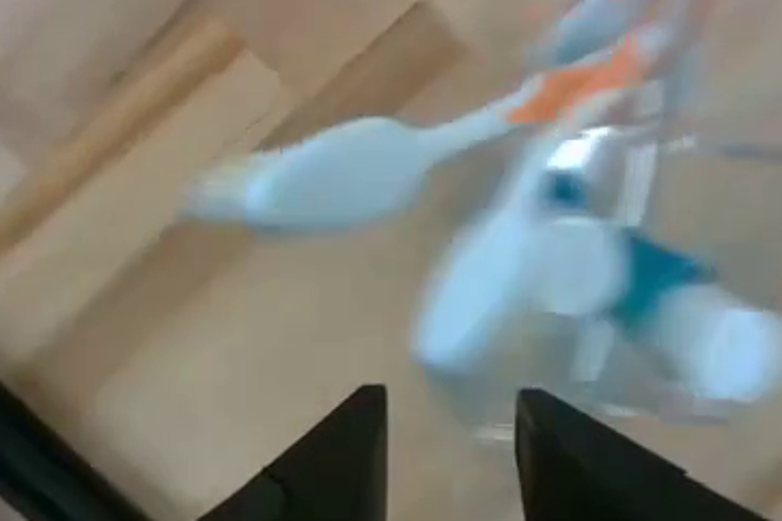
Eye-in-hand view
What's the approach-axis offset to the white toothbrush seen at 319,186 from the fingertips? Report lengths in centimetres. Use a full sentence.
The gripper's remaining advance to be level with the white toothbrush seen at 319,186 is 13.3 centimetres.
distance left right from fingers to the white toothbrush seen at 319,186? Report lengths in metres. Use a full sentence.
I need to move sideways to line up with the white toothbrush seen at 319,186, and the move is 0.034 metres left.
